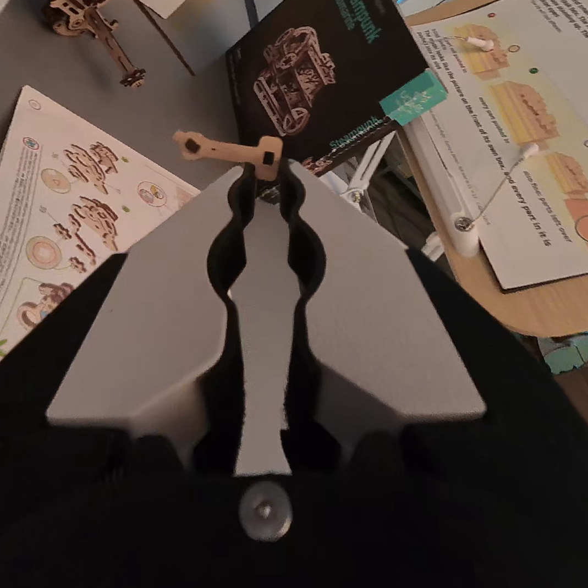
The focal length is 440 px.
Which is the more faraway one, pixel (60, 283) or pixel (451, 405)? -> Pixel (60, 283) is more distant.
From the viewpoint of this shot, is pixel (298, 561) under 3 centimeters away? Yes or no? -> No.
distance camera pixel (30, 28) -> I'd estimate 22.8 centimeters.
farther from camera: pixel (564, 102) than pixel (422, 42)? Yes or no? -> No.
Pixel (219, 89) is less than 17 centimeters from camera, true? Yes or no? -> No.
